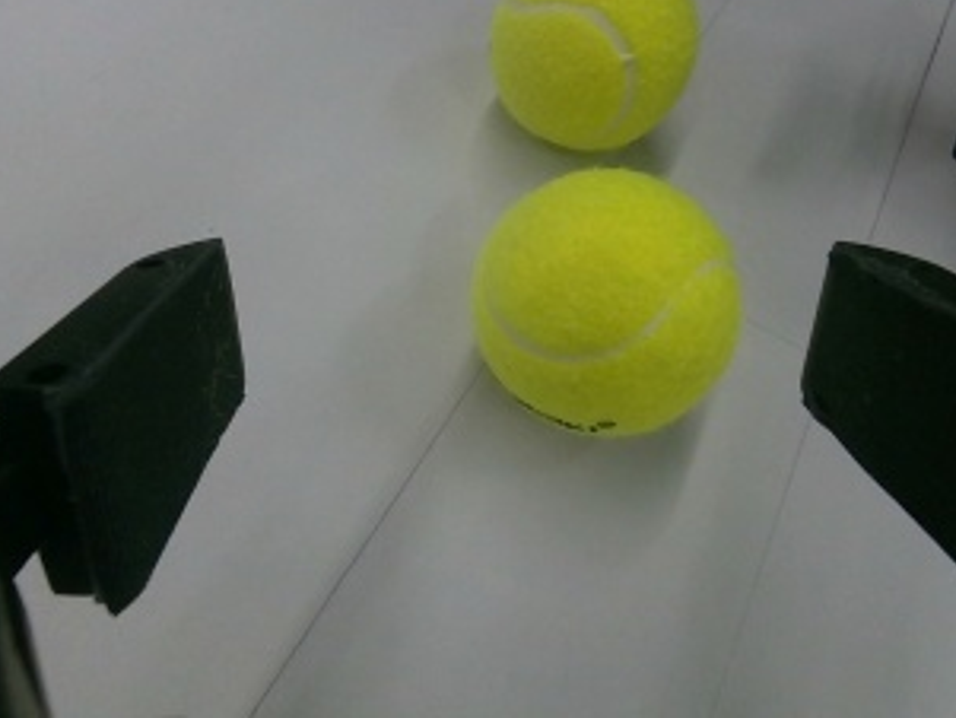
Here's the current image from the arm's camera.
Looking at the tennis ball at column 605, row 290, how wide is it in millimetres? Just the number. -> 62
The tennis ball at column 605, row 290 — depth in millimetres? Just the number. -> 146
